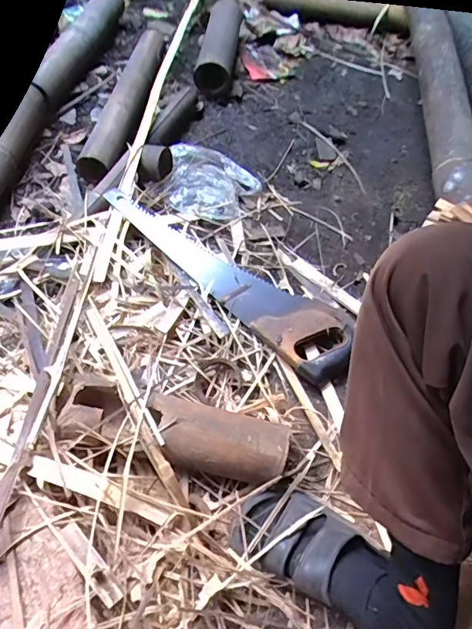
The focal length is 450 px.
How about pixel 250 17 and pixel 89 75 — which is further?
pixel 250 17

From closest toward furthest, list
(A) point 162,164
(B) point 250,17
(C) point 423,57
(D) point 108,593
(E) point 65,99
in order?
(D) point 108,593 → (A) point 162,164 → (E) point 65,99 → (C) point 423,57 → (B) point 250,17

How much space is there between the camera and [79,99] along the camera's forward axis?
1.057 meters

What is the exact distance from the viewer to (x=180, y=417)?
57.7cm

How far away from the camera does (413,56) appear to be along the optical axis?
47.58 inches

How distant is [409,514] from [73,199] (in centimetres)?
78.7

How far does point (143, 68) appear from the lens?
1041 millimetres

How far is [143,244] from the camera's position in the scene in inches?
31.25

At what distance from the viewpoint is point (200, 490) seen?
1.977 feet

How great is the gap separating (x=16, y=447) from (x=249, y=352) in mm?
348

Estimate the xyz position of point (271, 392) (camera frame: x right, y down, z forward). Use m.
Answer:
(0.054, 0.119, 0.693)

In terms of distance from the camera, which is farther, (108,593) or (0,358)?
(0,358)

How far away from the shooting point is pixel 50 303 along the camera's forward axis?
0.692m

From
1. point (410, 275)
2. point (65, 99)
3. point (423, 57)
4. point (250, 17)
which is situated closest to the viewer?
point (410, 275)

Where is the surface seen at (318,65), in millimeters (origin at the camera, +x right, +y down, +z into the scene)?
(229, -694, 1268)

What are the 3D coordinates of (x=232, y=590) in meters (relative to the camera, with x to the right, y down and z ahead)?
(-0.004, 0.329, 0.542)

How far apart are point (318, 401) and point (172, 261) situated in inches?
13.09

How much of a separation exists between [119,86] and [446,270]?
3.034ft

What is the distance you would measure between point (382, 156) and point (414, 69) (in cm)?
36.0

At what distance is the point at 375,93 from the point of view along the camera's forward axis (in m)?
1.163

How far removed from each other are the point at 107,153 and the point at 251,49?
61.4cm

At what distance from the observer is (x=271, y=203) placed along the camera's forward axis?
914mm
